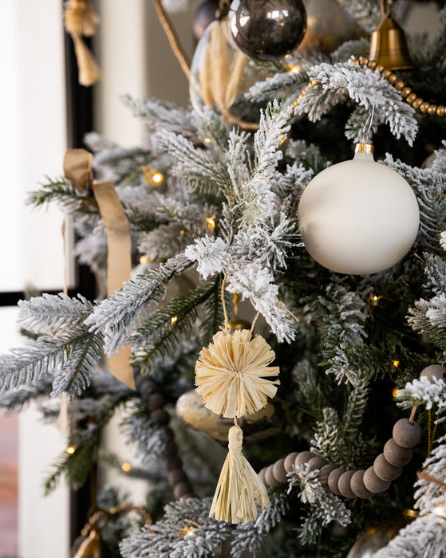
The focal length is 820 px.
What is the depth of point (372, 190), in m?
0.529
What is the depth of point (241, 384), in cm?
53.0
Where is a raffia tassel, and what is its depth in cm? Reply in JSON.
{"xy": [238, 485], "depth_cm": 53.7}
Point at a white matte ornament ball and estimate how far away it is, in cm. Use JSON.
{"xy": [358, 217], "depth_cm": 52.5}
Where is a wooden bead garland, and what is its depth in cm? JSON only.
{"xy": [351, 477], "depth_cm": 55.6}
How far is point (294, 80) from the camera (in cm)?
65.5
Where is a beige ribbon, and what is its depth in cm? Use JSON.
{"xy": [114, 240], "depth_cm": 66.4}
